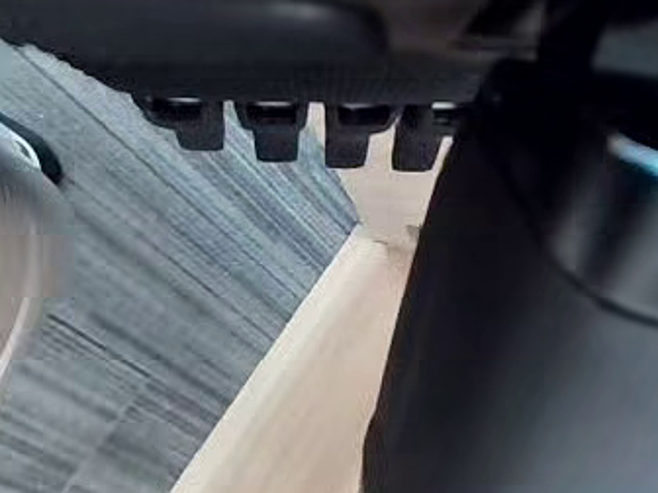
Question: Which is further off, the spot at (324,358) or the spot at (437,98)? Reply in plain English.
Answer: Checking the spot at (324,358) against the spot at (437,98), the farther from the camera turns out to be the spot at (324,358).

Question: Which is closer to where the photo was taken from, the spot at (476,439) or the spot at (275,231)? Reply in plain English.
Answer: Between the spot at (476,439) and the spot at (275,231), the one more in the foreground is the spot at (476,439).

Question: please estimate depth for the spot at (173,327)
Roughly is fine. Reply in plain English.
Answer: In this image, the depth of the spot at (173,327) is roughly 66 centimeters.

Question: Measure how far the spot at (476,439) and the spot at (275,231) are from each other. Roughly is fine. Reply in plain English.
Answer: The spot at (476,439) and the spot at (275,231) are 67 centimeters apart.

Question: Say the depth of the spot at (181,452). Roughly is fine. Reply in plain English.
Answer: From the viewpoint of this photo, the spot at (181,452) is 70 centimeters away.

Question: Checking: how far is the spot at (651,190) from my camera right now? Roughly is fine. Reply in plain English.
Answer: In this image, the depth of the spot at (651,190) is roughly 4 centimeters.

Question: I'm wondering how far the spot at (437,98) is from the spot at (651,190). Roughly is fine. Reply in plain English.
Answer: The distance separating the spot at (651,190) and the spot at (437,98) is roughly 3 centimeters.

